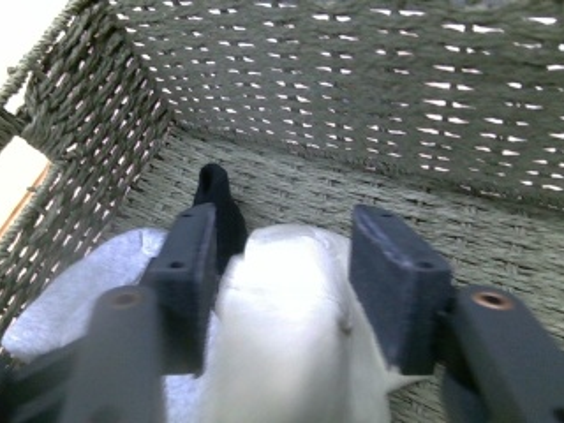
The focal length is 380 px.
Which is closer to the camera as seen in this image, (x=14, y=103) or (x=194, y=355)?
(x=194, y=355)

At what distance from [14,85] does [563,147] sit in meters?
0.25

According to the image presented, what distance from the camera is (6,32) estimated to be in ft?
1.41

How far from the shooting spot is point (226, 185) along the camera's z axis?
0.21 metres

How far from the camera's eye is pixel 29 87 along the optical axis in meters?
0.18

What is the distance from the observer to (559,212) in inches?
8.03

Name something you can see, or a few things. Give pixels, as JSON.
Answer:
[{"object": "cream cloth", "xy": [291, 353]}]

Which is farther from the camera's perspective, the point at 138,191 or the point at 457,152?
the point at 138,191

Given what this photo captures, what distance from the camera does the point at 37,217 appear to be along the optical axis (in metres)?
0.20

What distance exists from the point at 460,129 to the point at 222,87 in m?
0.13

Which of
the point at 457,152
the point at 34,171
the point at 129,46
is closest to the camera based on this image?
the point at 457,152

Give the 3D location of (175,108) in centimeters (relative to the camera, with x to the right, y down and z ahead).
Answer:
(-7.8, -7.5, 27.3)

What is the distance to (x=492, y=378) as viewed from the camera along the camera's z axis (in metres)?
0.06

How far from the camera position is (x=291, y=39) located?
180 mm

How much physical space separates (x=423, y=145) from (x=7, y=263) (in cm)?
22.9

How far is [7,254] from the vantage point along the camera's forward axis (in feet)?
0.63

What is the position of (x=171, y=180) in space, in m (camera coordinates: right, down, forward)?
(-0.078, -0.022, 0.265)

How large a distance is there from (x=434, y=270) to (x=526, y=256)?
156 mm
